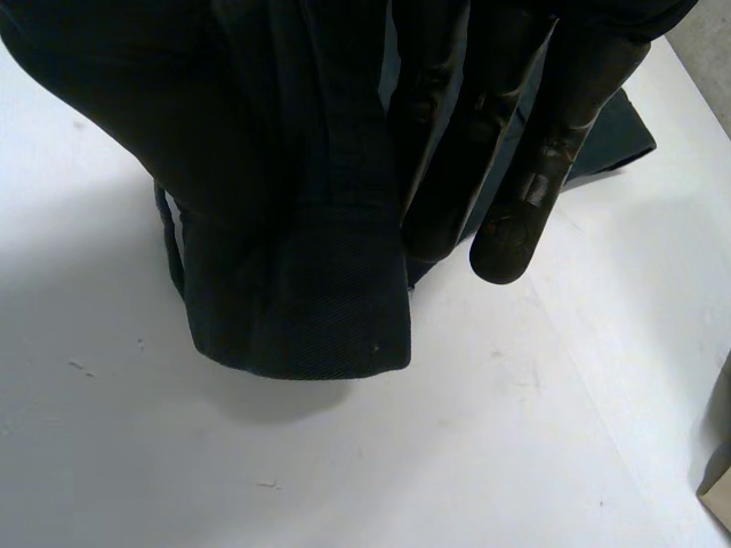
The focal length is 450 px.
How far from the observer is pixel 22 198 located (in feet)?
0.418

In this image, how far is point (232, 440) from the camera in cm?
13.3

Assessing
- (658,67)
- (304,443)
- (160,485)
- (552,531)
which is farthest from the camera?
(658,67)

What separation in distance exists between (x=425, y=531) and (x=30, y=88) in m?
0.195

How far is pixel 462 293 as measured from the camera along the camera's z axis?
208 mm

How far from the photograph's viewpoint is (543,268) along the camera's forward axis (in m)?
0.248

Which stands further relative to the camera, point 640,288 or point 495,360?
point 640,288

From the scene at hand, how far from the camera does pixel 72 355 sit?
0.393 ft

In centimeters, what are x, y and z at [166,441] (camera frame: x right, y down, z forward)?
(-5.4, 4.7, 12.4)

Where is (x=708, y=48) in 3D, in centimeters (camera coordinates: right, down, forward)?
(44.8, -28.7, 57.6)

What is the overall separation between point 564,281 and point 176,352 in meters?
0.210

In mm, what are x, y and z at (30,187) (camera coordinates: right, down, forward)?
(-96, -24, 130)

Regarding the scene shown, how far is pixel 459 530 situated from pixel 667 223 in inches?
12.54

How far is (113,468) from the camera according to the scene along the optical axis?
0.116 metres

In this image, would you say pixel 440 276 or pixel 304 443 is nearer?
pixel 304 443

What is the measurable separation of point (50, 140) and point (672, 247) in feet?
1.306

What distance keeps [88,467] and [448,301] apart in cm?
14.4

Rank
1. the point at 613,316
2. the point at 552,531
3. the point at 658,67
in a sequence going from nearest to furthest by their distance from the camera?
the point at 552,531
the point at 613,316
the point at 658,67

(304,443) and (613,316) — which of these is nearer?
(304,443)

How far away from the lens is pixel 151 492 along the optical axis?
4.64 inches

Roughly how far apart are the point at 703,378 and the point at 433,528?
0.806 feet

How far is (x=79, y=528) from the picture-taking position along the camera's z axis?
10.8 cm

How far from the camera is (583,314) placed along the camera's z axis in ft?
0.827
